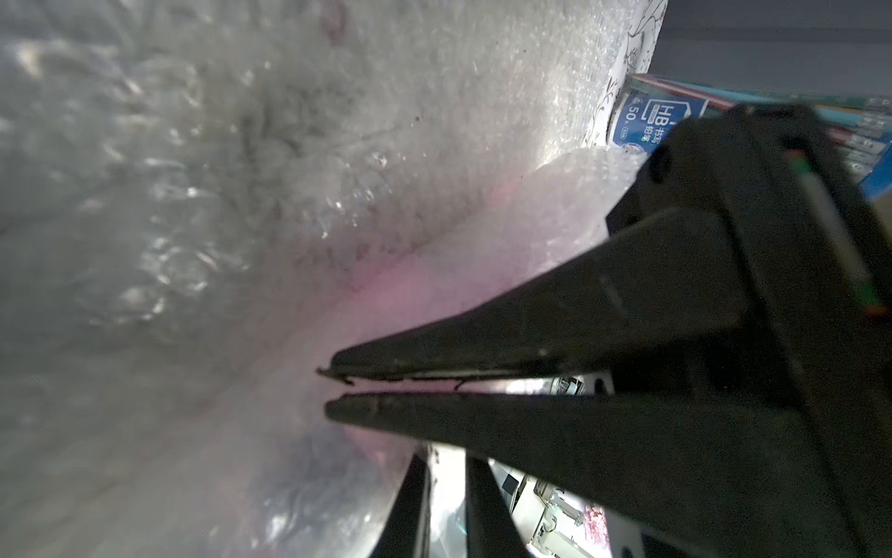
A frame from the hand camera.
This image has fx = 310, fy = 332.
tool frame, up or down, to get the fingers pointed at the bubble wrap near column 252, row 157 up
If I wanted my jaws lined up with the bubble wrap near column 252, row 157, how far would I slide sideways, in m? 0.044 to the left
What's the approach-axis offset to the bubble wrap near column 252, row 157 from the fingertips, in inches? 0.5
